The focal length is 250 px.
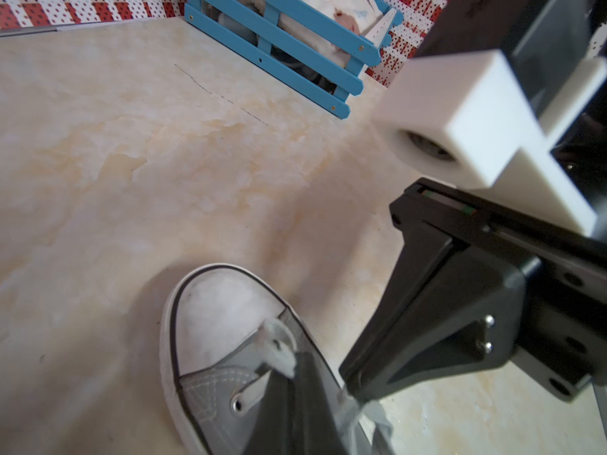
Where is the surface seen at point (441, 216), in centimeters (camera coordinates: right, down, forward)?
(6.7, -0.5, 13.0)

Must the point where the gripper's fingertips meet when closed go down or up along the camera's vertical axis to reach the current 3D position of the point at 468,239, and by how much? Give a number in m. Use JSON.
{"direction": "up", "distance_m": 0.045}

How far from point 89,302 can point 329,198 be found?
229mm

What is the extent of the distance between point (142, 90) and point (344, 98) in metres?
0.27

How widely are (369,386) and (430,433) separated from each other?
13.4 centimetres

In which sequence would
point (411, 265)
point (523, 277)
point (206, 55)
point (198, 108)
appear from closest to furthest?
point (523, 277) < point (411, 265) < point (198, 108) < point (206, 55)

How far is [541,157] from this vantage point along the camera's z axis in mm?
75

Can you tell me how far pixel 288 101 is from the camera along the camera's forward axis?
38.1cm

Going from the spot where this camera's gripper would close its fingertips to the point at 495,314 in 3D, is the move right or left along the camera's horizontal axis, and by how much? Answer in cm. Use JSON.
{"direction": "right", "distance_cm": 8.1}

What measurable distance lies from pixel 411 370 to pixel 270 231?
0.15 metres

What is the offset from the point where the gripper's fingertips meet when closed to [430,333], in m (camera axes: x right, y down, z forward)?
(0.055, -0.009, 0.010)

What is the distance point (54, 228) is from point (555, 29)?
0.26 m

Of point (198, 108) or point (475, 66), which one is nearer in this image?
point (475, 66)

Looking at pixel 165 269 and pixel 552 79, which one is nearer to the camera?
pixel 552 79

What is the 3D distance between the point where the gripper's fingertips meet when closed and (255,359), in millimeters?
53

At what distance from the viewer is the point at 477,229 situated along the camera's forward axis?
11.6 centimetres

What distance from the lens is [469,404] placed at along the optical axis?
0.22 metres

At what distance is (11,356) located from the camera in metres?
0.13

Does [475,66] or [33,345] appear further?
[33,345]

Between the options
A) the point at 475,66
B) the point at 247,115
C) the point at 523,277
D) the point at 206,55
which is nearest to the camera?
the point at 475,66

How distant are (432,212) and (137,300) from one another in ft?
0.62

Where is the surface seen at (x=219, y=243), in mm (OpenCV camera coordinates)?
(-71, 12, 215)

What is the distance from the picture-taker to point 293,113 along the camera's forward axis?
14.43 inches

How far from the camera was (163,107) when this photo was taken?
0.906 feet

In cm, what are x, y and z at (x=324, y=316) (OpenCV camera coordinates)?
(1.7, 6.9, 21.6)

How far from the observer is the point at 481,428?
217 mm

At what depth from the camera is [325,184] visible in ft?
1.01
